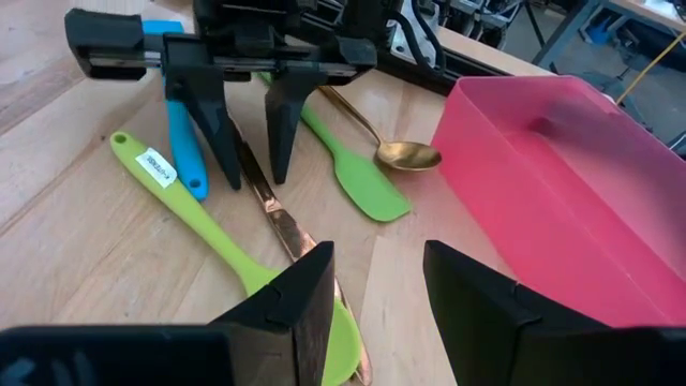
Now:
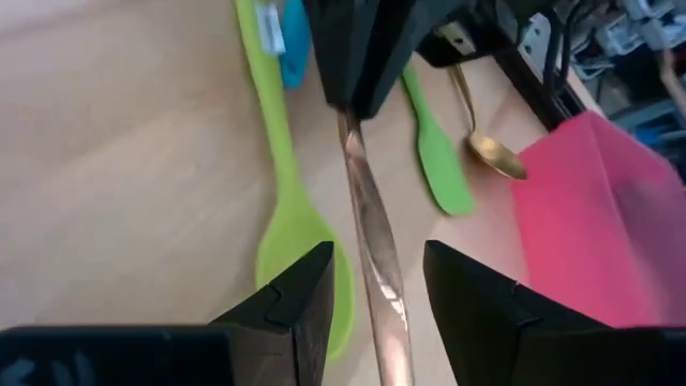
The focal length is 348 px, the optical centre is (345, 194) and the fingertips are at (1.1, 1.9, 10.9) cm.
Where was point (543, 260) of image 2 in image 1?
[496, 222]
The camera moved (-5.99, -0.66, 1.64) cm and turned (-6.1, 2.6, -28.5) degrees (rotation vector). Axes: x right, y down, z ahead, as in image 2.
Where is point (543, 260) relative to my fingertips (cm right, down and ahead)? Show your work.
Match in image 1: (496, 222)
Lens distortion: small
Without the rotation = (496, 222) rotated by (6.1, -2.6, 28.5) degrees = (455, 249)
Disparity in x = 455 − 543 = -88 px
Pixels from centre = 455 − 345 = 110 px
Depth = (focal length × move right − pixels from centre × move ahead) / disparity = (348 × (-5.99) − 110 × 1.64) / (-88) = (-2084.52 − 180.4) / (-88) = -2264.92 / (-88) = 25.7 cm
Right of the camera ≈ 14.8 cm
Down from the camera ≈ 4.9 cm
From the fingertips = (right, down, depth) − fingertips = (14.8, 4.9, 25.7) − (1.1, 1.9, 10.9) = (13.7, 3.0, 14.8) cm
Between the fingers? no
